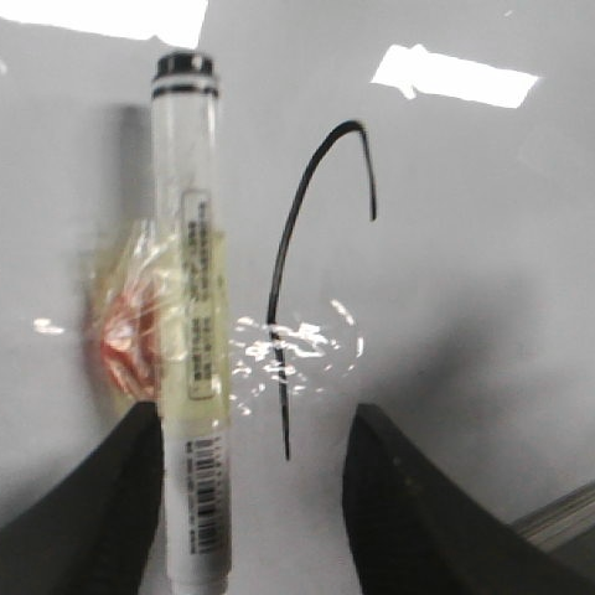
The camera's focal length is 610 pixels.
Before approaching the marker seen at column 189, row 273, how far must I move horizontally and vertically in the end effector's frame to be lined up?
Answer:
Left 1.3 cm / up 3.1 cm
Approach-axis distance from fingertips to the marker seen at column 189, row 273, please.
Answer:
1.2 cm
